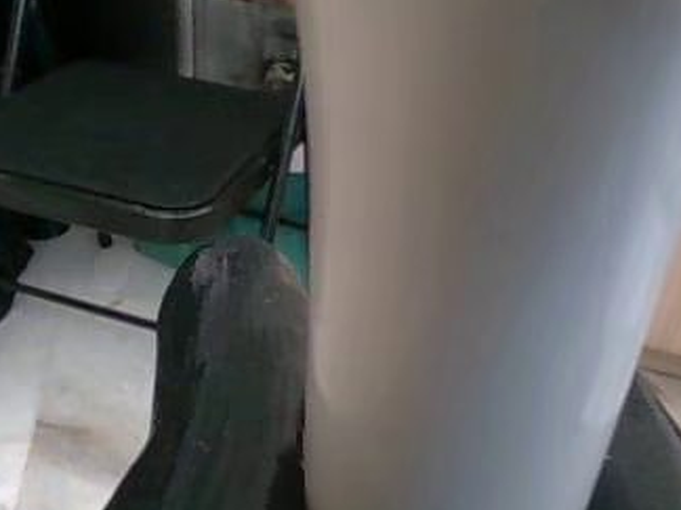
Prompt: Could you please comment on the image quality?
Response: Soft and slightly blurry

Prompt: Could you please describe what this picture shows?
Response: A large, smooth, pale object fills much of the view, with a dark rounded object beside it and a black-seated chair with thin metal legs on a light floor behind.

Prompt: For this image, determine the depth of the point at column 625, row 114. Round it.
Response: Relative to the camera, the point at column 625, row 114 sits at a depth of 6 cm.

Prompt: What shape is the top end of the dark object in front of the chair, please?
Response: Rounded

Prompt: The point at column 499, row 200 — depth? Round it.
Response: In camera coordinates, the point at column 499, row 200 has a depth of 6 cm.

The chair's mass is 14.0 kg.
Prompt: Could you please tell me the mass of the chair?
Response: 14.0 kg

